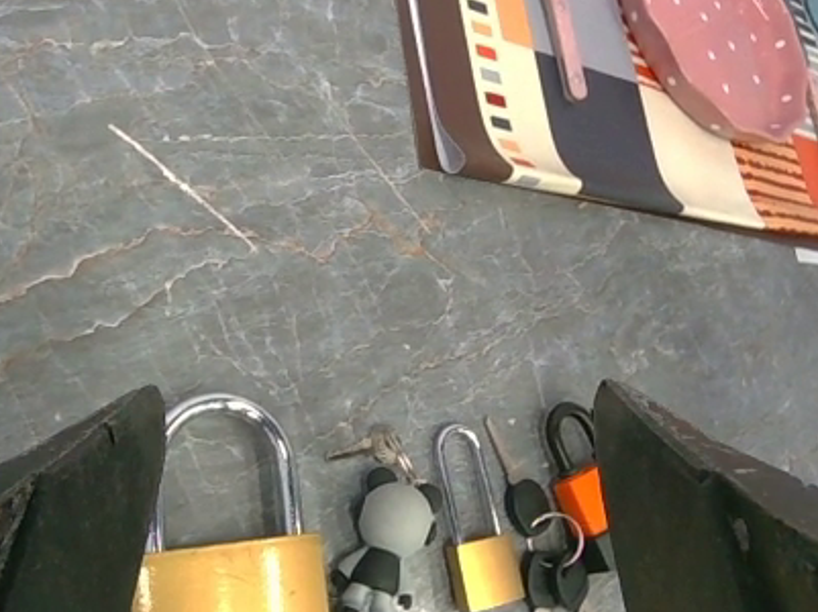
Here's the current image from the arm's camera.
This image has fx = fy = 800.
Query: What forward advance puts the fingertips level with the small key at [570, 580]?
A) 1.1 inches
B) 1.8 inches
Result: B
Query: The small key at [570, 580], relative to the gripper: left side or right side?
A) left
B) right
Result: B
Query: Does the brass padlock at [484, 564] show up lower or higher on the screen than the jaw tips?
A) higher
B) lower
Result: B
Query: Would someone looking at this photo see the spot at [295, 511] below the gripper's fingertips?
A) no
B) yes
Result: B
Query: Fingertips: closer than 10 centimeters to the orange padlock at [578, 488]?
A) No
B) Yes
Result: A
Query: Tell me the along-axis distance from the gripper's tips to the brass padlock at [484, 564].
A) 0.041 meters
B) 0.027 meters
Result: A
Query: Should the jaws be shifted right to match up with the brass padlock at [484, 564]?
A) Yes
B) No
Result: A
